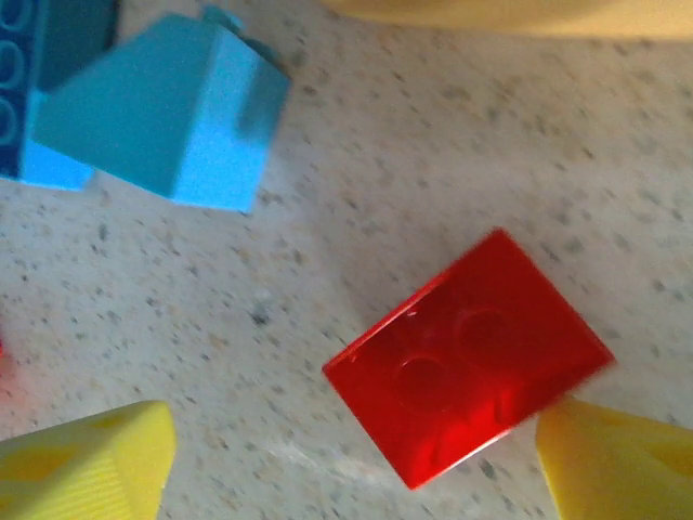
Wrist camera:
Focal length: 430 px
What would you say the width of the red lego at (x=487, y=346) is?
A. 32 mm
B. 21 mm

A

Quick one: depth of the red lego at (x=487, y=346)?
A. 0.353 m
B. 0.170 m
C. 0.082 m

C

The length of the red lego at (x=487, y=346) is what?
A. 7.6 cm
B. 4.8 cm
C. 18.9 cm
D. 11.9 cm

B

